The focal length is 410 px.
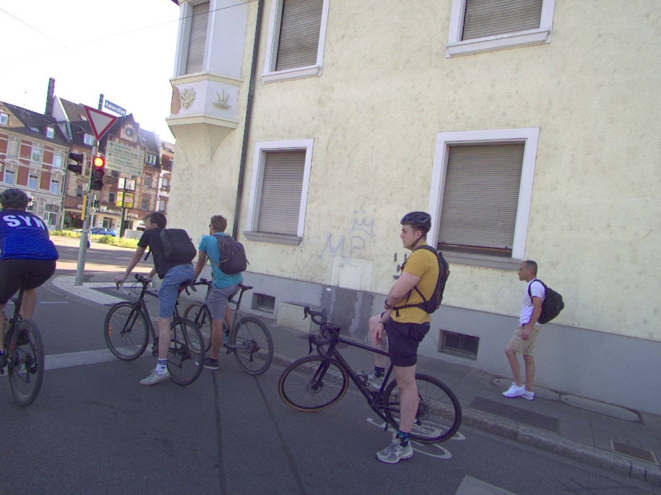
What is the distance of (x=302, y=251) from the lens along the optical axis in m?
8.13

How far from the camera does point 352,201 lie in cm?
763

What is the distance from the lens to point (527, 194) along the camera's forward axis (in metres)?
6.13

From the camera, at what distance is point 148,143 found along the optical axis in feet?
220

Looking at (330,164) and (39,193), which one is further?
(39,193)

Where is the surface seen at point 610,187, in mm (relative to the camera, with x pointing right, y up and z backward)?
(3809, 780, -5609)

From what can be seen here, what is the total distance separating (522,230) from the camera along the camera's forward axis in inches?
241

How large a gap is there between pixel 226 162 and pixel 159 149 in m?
64.7

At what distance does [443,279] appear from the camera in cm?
325

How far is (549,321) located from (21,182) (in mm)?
61413

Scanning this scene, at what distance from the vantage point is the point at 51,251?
11.4ft

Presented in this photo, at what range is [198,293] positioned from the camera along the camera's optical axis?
15.9ft

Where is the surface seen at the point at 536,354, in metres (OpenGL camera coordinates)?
(2.62, -1.31, -5.18)

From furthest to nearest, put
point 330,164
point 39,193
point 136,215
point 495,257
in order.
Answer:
point 136,215
point 39,193
point 330,164
point 495,257

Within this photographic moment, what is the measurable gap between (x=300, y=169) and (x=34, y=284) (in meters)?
5.66

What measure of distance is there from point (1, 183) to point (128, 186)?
2729cm

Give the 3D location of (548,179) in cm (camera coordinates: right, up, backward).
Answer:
(318, 96, -601)

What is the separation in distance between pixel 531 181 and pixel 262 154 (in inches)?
211

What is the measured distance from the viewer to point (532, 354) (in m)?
5.18

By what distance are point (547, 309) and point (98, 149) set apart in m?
65.2

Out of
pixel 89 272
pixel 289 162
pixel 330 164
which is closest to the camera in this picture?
pixel 330 164

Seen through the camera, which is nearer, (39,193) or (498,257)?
(498,257)
